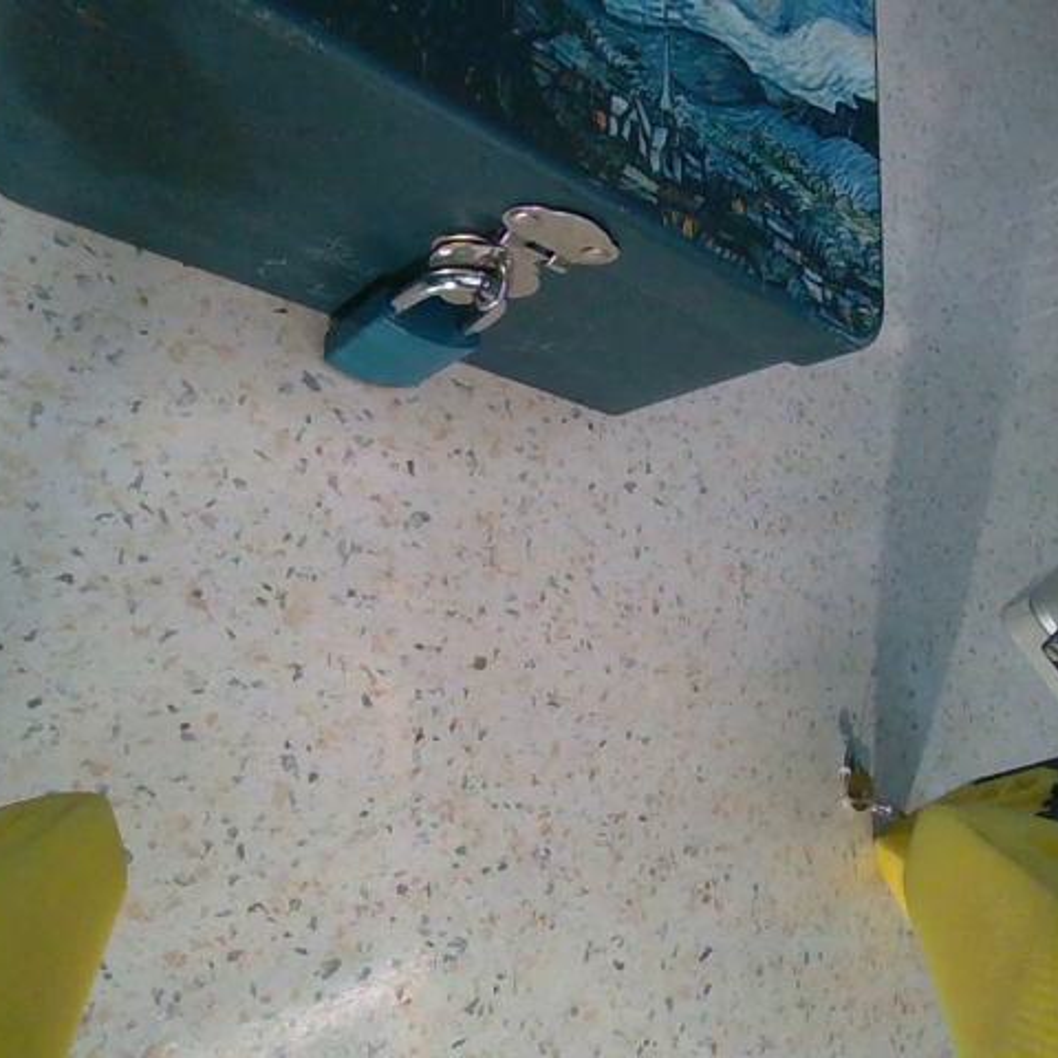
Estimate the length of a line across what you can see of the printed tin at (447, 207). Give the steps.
Real span ≈ 17.5 cm
Endpoints: (31, 207), (880, 207)
Span in the image = 880 - 31 = 849 px
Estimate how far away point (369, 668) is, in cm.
18.4
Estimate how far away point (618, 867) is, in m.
0.22
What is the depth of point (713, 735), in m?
0.25
